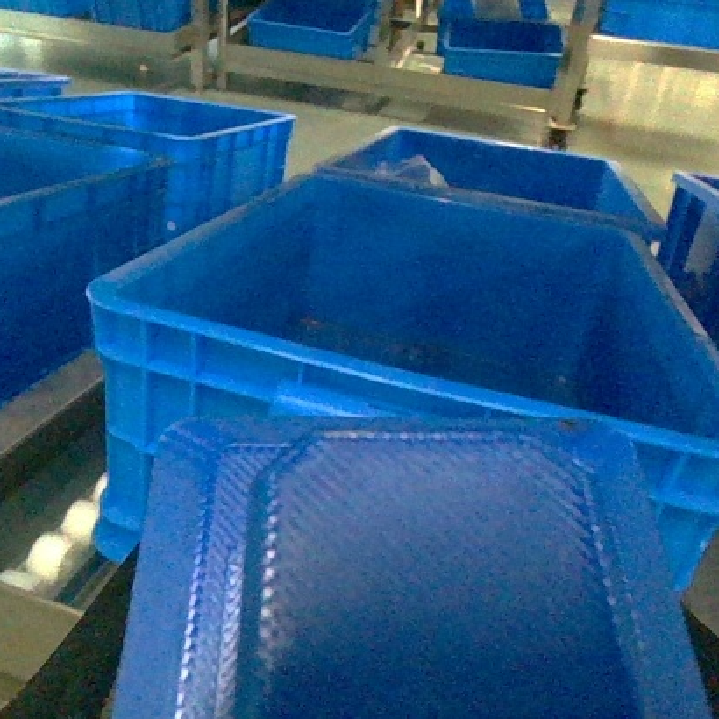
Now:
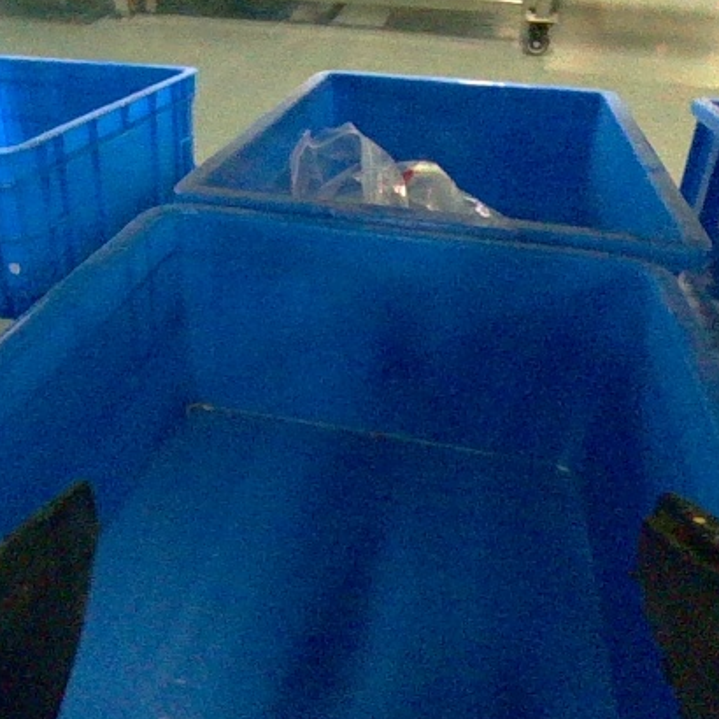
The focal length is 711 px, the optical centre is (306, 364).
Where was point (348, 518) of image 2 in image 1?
hidden
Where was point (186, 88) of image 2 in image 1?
[287, 128]
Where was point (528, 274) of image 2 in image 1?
[546, 234]
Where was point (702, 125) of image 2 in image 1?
[680, 188]
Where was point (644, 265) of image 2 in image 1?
[623, 231]
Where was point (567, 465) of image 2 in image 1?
[566, 376]
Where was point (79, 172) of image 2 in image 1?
[220, 167]
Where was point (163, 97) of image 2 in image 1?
[273, 130]
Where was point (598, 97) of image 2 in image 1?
[603, 163]
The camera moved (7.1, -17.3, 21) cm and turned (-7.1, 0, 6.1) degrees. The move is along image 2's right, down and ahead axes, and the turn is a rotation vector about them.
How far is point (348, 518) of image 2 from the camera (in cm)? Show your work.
Match in image 1: hidden, so can't triangulate
Depth by eye ≈ 45.1 cm
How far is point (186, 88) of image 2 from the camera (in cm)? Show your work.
Match in image 1: (287, 128)
Lens distortion: small
With the camera's turn undone = (287, 128) rotated by (7.1, 0, -6.1) degrees = (255, 29)
Parallax in x = 255 - 186 = 69 px
Pixels from centre = 255 - 306 = -51 px
Depth = (focal length × move right - pixels from centre × move ahead) / parallax = (711 × 7.1 - (-51) × 21) / 69 = (5048.1 - (-1071)) / 69 = 6119.1 / 69 = 88.7 cm
